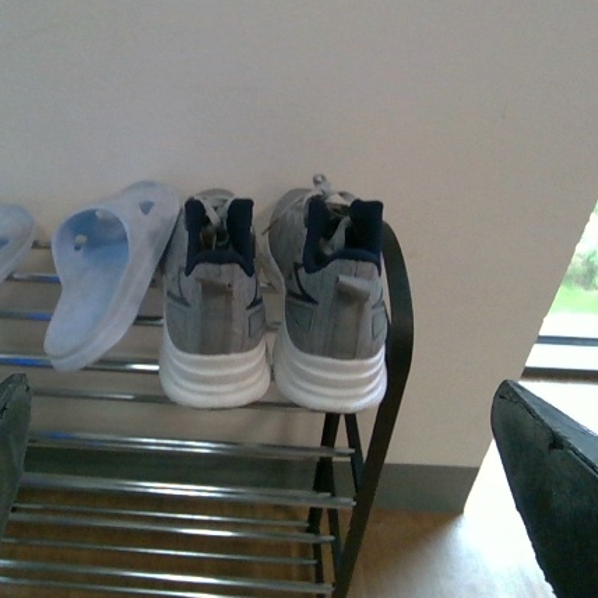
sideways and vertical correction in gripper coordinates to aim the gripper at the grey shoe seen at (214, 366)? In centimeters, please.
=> Left: 1.0 cm, down: 17.5 cm.
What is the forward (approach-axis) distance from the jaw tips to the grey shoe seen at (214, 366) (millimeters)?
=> 217 mm.
